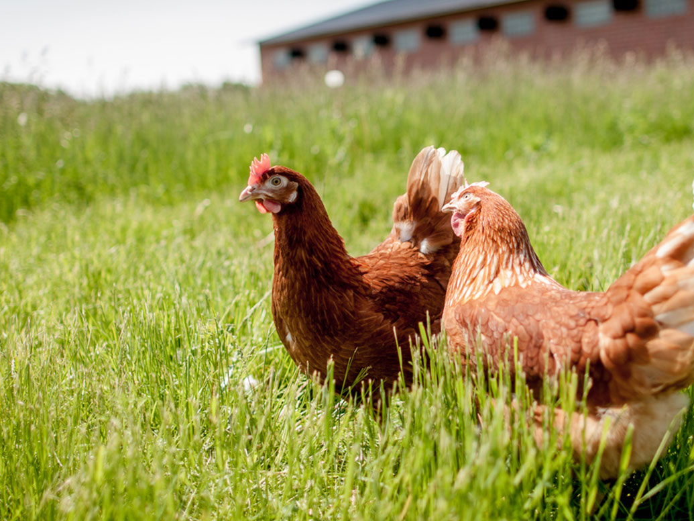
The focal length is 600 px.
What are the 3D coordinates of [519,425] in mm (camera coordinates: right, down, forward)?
(427, 403, 1436)

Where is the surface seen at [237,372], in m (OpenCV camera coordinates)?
(-0.39, 0.41, 2.22)

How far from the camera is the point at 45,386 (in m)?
1.84

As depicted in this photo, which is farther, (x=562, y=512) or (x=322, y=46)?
(x=322, y=46)

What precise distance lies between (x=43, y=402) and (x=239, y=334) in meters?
0.93

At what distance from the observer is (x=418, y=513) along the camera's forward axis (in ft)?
4.42

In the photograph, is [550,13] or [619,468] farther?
[550,13]

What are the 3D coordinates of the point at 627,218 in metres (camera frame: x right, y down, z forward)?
(1.72, -0.26, 3.54)

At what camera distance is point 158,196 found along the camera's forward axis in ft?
19.9

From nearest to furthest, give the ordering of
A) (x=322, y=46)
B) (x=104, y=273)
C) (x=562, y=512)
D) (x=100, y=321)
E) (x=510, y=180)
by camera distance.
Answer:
1. (x=562, y=512)
2. (x=100, y=321)
3. (x=104, y=273)
4. (x=510, y=180)
5. (x=322, y=46)

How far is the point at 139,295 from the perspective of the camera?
9.54ft

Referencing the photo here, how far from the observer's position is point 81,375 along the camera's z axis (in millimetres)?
2095

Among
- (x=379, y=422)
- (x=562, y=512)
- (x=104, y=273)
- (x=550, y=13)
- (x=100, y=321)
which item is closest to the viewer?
(x=562, y=512)

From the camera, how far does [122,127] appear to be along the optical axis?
22.8ft

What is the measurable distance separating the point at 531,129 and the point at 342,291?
648 centimetres

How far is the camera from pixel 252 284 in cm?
307

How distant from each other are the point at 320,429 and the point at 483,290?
663 mm

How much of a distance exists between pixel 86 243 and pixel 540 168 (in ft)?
15.1

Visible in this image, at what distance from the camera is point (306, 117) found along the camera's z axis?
7.45 m

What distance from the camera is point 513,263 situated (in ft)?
6.22

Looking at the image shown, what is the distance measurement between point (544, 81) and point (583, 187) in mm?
4925

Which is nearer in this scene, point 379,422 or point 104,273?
point 379,422

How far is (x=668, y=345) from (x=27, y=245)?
4168mm
